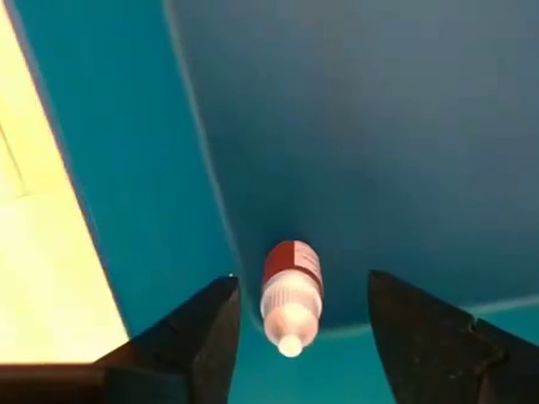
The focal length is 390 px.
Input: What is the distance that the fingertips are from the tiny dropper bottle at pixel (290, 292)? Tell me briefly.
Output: About 0.6 cm.
